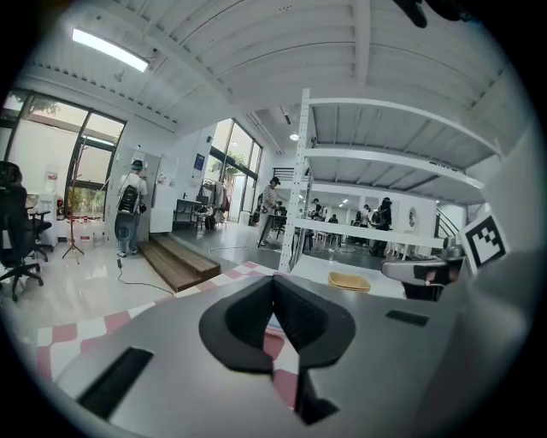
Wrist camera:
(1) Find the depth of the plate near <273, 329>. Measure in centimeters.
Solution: About 23 cm
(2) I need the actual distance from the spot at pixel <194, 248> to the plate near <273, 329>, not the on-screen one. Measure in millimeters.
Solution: About 2228 mm
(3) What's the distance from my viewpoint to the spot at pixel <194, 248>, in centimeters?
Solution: About 198 cm
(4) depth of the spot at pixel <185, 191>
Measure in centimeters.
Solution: About 309 cm
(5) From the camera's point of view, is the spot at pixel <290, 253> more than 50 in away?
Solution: No
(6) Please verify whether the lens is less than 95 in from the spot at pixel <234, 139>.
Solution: No
